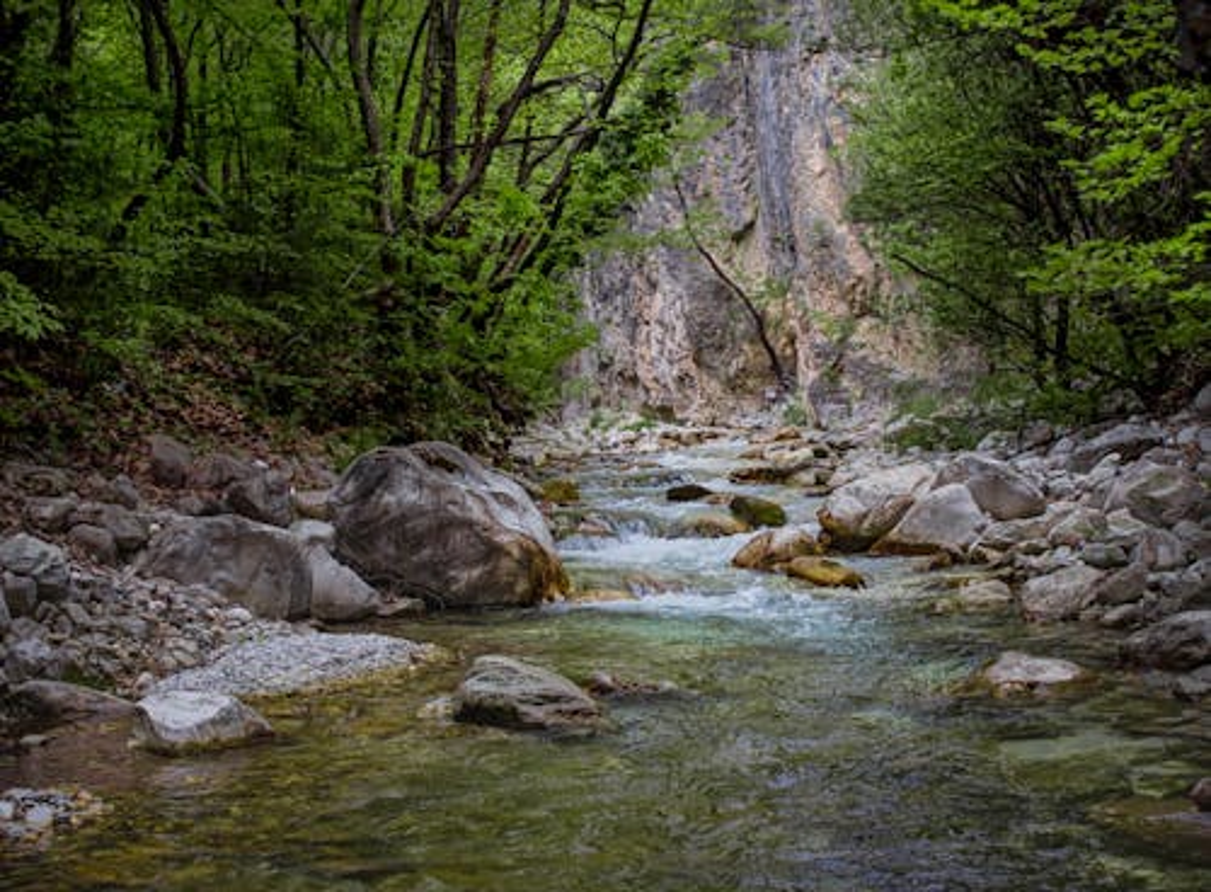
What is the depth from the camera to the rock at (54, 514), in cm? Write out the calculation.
Edges: (23, 511), (78, 508)
Real size across the view ≈ 36.6 cm
Apparent size = √((78 − 23)² + (511 − 508)²) = 55 px
Focal length ≈ 1010 px
Depth = focal length × real size ÷ apparent size = 1010 × 36.6 ÷ 55 = 672.1 cm
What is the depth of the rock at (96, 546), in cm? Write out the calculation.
Edges: (71, 528), (116, 563)
Real size across the view ≈ 37.6 cm
Apparent size = √((116 − 71)² + (563 − 528)²) = 57 px
Depth = focal length × real size ÷ apparent size = 1010 × 37.6 ÷ 57 = 666.2 cm
